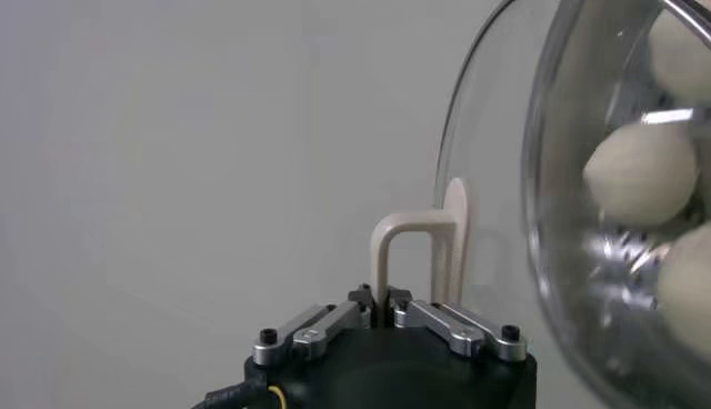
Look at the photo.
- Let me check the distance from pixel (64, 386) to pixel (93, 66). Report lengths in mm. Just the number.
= 496
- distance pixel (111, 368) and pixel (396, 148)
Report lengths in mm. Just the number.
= 555
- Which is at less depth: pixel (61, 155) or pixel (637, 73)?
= pixel (637, 73)
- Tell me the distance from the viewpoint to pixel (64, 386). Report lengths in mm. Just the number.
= 571
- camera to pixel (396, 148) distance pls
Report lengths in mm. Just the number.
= 518
